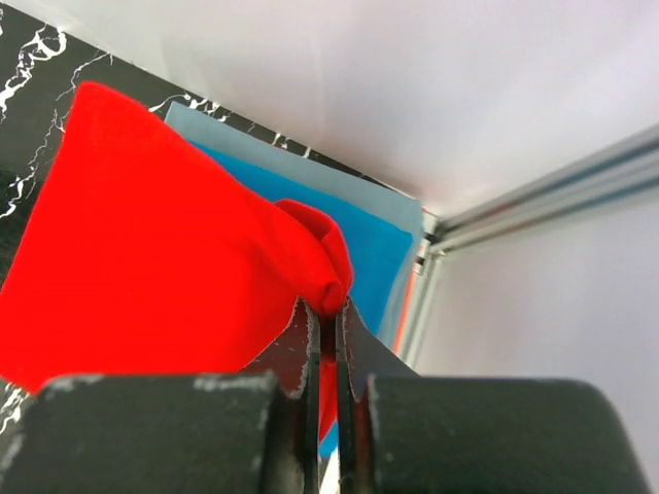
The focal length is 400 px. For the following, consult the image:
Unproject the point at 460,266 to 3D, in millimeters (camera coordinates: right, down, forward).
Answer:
(137, 16, 433)

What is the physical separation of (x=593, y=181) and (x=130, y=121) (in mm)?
293

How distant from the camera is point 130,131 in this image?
21.1 centimetres

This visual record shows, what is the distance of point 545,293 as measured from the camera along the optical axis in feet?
1.00

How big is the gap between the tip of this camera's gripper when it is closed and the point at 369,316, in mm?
187

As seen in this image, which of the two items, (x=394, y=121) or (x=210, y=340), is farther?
(x=394, y=121)

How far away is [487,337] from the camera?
347 mm

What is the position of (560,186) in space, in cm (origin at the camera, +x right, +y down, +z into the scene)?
(17.1, -4.9, 30.1)

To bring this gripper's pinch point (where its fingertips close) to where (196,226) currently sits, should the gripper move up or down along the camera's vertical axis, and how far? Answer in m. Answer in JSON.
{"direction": "up", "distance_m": 0.031}

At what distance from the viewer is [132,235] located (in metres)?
0.20

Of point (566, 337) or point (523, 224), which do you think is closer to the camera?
point (566, 337)

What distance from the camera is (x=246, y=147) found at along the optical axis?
34.9 cm

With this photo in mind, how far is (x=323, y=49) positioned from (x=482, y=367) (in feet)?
0.91

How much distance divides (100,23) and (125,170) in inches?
8.50

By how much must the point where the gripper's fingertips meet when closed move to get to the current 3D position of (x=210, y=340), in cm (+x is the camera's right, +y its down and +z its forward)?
(-5.4, 2.1, 3.3)

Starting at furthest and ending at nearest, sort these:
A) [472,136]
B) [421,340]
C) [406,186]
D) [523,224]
1. [421,340]
2. [406,186]
3. [523,224]
4. [472,136]

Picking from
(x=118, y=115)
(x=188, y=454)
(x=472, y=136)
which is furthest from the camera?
(x=472, y=136)

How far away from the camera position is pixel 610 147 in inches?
10.34

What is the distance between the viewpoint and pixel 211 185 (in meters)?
0.19

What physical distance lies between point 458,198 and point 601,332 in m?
0.19

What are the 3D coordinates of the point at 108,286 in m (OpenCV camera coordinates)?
(-0.110, 0.017, 0.196)

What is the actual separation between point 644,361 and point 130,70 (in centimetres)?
45.6

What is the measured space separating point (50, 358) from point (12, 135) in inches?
9.83

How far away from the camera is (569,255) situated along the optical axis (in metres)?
0.29

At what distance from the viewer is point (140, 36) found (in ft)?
1.09

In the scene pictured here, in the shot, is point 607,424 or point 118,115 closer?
point 607,424

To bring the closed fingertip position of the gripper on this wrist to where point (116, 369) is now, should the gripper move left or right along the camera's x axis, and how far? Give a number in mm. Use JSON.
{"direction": "left", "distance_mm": 100}
